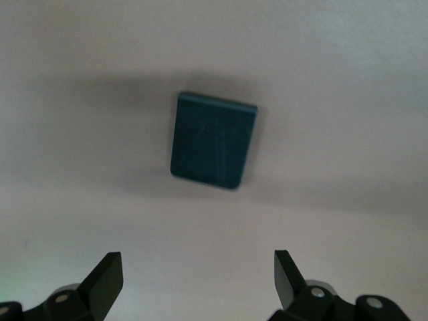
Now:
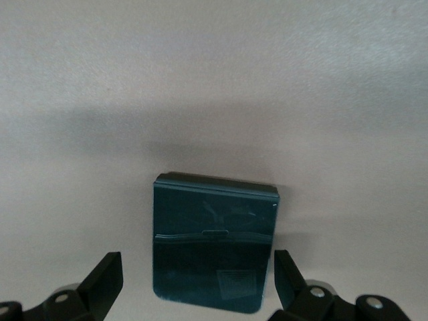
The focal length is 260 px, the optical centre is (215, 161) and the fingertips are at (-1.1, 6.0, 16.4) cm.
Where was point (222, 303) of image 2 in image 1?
[215, 180]
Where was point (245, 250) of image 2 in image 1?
[232, 144]
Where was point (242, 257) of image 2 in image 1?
[230, 148]
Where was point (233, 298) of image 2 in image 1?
[222, 176]
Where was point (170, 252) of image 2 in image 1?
[185, 144]
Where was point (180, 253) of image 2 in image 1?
[191, 144]
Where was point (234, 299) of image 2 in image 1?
[223, 178]
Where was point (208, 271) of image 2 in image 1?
[208, 157]
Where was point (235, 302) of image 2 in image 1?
[224, 180]
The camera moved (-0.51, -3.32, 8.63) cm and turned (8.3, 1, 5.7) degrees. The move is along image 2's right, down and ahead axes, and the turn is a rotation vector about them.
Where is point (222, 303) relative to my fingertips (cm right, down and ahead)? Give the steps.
In image 1: (215, 180)
Lens distortion: small
Without the rotation = (215, 180) rotated by (-8.3, -1, -5.7) degrees = (214, 219)
Shift in y = 219 − 303 = -84 px
Pixels from centre = 219 − 161 = 58 px
Depth = (focal length × move down − pixels from centre × move ahead) / shift = (260 × (-3.32) − 58 × 8.63) / (-84) = (-863.2 − 500.54) / (-84) = -1363.74 / (-84) = 16.2 cm
Right of the camera = (x − centre x) × depth / focal length = (222 − 215) × 16.2 / 260 = 0.4 cm
Down from the camera = (y − centre y) × depth / focal length = (303 − 161) × 16.2 / 260 = 8.8 cm
From the fingertips = (right, down, depth) − fingertips = (0.4, 8.8, 16.2) − (-1.1, 6.0, 16.4) = (1.5, 2.8, -0.2) cm
If I closed now, would that point be between the fingertips? no
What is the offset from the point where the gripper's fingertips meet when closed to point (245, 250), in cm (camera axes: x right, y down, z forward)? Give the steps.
In image 1: (232, 144)
Lens distortion: small
Without the rotation = (232, 144) rotated by (-8.3, -1, -5.7) degrees = (228, 180)
Shift in y = 180 − 250 = -70 px
Pixels from centre = 180 − 161 = 19 px
Depth = (focal length × move down − pixels from centre × move ahead) / shift = (260 × (-3.32) − 19 × 8.63) / (-70) = (-863.2 − 163.97) / (-70) = -1027.17 / (-70) = 14.7 cm
Right of the camera = (x − centre x) × depth / focal length = (245 − 215) × 14.7 / 260 = 1.7 cm
Down from the camera = (y − centre y) × depth / focal length = (250 − 161) × 14.7 / 260 = 5.0 cm
From the fingertips = (right, down, depth) − fingertips = (1.7, 5.0, 14.7) − (-1.1, 6.0, 16.4) = (2.8, -1.0, -1.7) cm
If I closed now, would that point be between the fingertips? maybe
